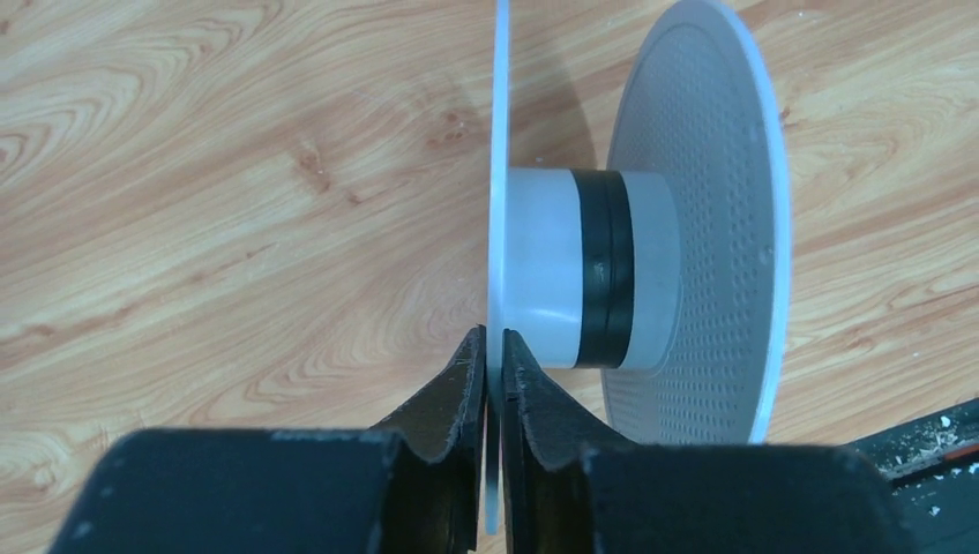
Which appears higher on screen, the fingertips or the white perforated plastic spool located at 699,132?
the white perforated plastic spool located at 699,132
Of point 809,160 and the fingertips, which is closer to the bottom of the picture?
the fingertips
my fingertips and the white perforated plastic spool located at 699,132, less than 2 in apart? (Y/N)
N
